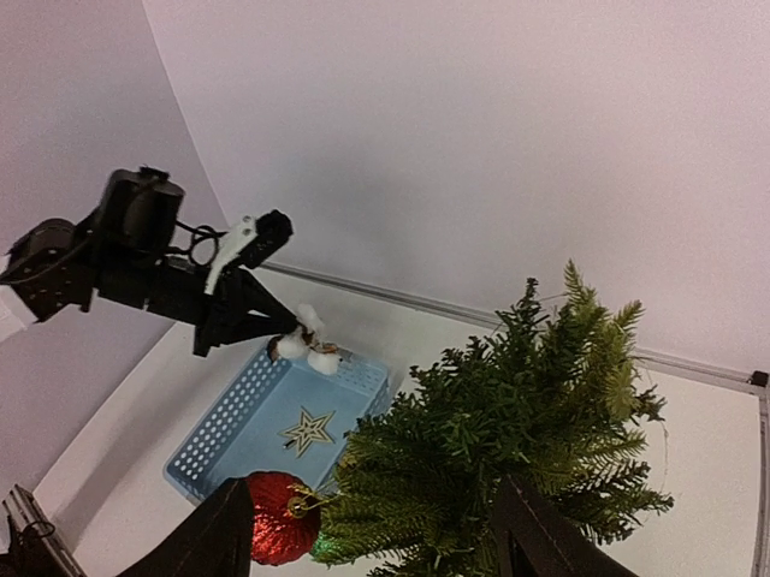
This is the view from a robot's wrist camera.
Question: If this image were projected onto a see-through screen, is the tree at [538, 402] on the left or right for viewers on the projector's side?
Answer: right

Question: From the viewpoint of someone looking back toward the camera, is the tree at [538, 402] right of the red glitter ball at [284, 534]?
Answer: no

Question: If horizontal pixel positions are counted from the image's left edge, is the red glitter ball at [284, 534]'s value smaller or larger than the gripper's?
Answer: smaller

